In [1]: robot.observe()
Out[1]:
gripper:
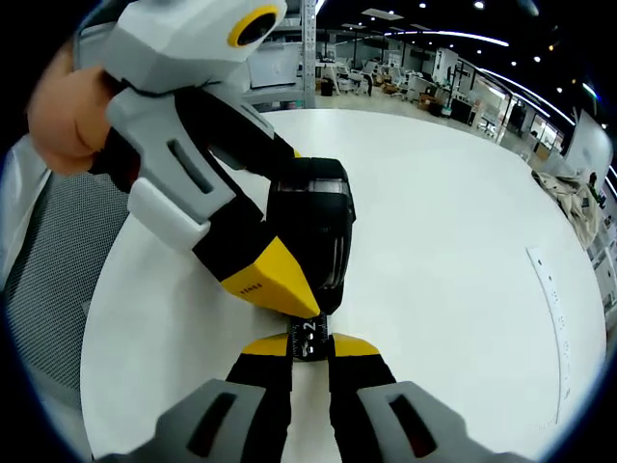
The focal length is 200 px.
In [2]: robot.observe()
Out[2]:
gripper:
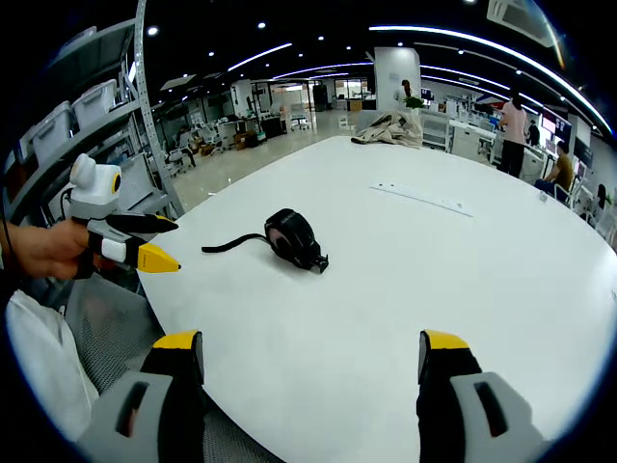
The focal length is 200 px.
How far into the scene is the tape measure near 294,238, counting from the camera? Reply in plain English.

Measured from the camera, the tape measure near 294,238 is 30.5 centimetres away.

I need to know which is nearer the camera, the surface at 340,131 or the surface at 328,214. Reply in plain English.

The nearer to the camera, of the surface at 340,131 and the surface at 328,214, is the surface at 328,214.

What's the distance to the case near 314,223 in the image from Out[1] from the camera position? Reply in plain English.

The distance between the lens and the case near 314,223 in the image from Out[1] is 9.4 centimetres.

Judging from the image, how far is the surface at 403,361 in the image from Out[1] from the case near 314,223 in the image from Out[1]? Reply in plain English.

The distance of the surface at 403,361 in the image from Out[1] from the case near 314,223 in the image from Out[1] is about 11.4 centimetres.

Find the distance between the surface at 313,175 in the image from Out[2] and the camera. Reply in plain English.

The surface at 313,175 in the image from Out[2] lies at roughly 64.3 centimetres from the camera.

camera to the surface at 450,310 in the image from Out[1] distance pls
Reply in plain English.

The distance from the camera to the surface at 450,310 in the image from Out[1] comes out to 13.5 centimetres.

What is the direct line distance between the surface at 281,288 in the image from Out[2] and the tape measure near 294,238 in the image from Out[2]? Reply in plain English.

The surface at 281,288 in the image from Out[2] and the tape measure near 294,238 in the image from Out[2] sit about 8.2 centimetres from each other.

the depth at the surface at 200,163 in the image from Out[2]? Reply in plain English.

The z-distance from the camera to the surface at 200,163 in the image from Out[2] is 395.5 centimetres.

